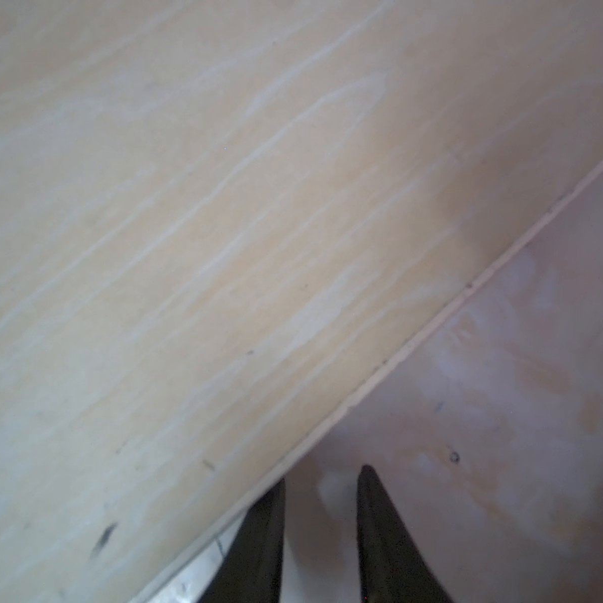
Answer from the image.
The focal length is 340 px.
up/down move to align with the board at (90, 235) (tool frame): Up: 6.4 cm.
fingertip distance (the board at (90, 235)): 8.5 cm.
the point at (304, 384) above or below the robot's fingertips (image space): Above.
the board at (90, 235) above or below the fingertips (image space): Above.
